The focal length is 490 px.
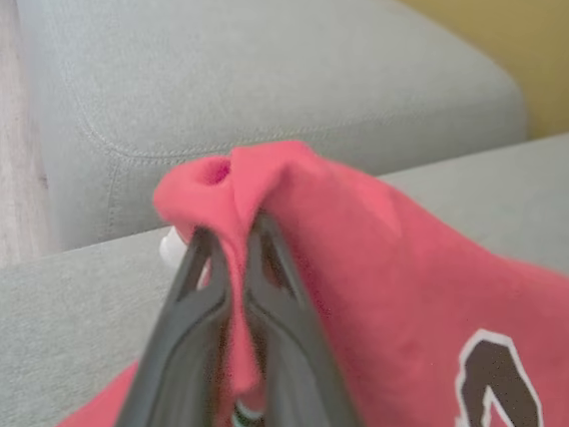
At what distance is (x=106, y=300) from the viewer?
25.8 centimetres

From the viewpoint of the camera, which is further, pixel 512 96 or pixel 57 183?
pixel 512 96

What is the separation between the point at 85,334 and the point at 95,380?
29mm

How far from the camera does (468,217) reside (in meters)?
0.345

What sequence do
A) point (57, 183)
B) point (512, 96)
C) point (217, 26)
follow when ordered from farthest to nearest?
point (512, 96), point (217, 26), point (57, 183)

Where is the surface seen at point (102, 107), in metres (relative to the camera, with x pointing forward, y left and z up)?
(0.456, 0.176, 0.103)

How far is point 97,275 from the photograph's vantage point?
0.897 ft

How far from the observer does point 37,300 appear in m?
0.254

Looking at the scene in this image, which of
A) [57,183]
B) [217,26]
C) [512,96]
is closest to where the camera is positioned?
[57,183]

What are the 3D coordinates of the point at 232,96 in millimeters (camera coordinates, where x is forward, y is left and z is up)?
(475, 51, 115)

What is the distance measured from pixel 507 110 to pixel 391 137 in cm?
18.2

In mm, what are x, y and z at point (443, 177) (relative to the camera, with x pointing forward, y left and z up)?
(398, -124, 29)

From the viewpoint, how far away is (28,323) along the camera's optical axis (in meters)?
0.240

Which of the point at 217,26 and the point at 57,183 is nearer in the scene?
the point at 57,183

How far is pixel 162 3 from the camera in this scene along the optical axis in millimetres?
602

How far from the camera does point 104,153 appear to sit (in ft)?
1.408

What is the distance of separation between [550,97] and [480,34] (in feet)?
0.459

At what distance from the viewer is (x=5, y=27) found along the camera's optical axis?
4.312 feet

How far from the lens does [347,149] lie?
1.641ft

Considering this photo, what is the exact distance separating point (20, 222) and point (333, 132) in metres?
0.579

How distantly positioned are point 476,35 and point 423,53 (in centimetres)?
18.9

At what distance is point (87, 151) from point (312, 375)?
0.422 metres
